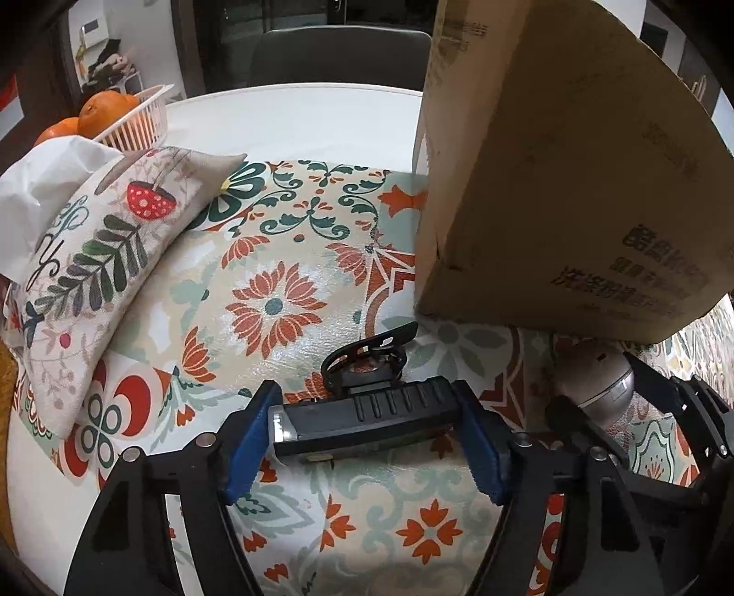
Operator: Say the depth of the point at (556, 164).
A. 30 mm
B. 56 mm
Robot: B
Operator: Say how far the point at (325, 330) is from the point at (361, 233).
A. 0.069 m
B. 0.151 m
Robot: A
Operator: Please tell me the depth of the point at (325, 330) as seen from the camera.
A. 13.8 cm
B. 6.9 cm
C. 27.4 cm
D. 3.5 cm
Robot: A
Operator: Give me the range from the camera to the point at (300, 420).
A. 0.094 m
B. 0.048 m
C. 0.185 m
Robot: A
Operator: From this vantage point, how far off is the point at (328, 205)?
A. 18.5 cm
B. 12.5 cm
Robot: A
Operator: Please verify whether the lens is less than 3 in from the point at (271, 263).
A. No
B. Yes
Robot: A
